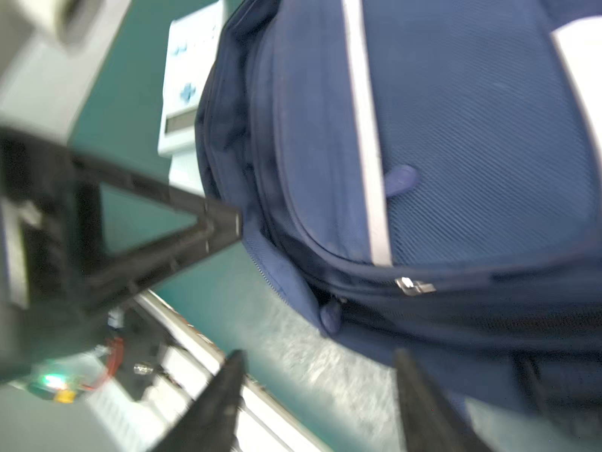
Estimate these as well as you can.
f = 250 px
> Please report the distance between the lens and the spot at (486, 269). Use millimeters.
116 millimeters
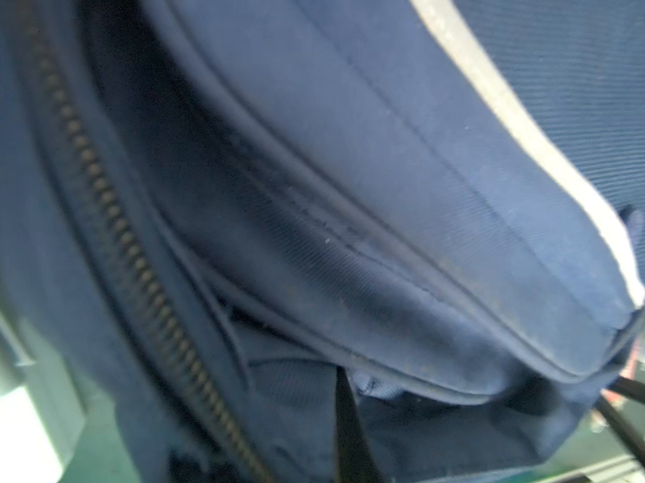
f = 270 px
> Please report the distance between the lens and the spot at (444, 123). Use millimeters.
63 millimeters
